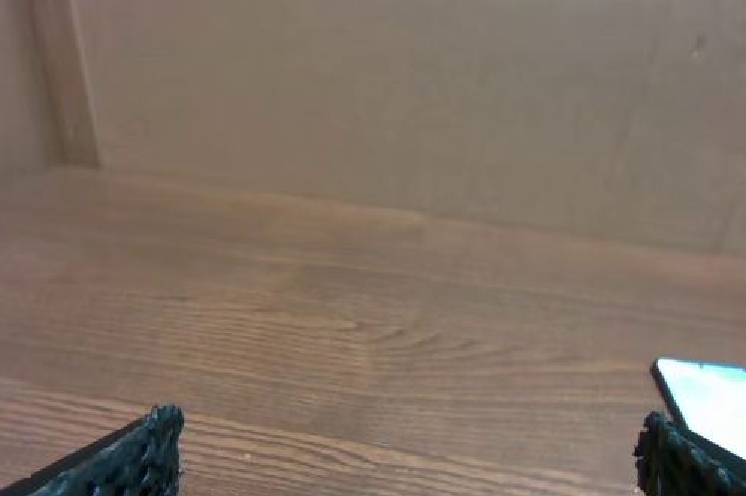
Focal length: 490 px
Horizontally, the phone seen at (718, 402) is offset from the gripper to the right.
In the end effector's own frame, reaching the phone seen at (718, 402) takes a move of 8.6 inches right, 6.6 inches down and 7.9 inches forward.
